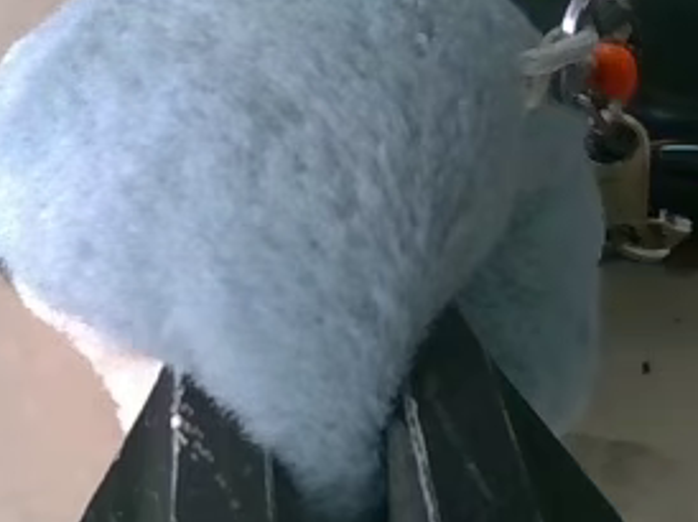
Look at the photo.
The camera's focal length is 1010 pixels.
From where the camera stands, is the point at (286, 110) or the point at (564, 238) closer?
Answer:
The point at (286, 110).
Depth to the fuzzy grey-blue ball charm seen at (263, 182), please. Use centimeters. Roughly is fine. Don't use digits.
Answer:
Seven centimetres.
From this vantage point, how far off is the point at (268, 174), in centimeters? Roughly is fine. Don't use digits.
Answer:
Seven centimetres.
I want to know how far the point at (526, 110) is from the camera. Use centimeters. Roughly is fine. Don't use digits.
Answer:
Nine centimetres.
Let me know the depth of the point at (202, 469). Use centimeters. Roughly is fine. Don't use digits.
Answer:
Six centimetres.
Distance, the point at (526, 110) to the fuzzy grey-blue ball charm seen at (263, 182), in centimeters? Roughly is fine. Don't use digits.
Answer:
Three centimetres.
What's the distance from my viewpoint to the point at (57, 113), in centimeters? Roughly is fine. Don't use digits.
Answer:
Eight centimetres.
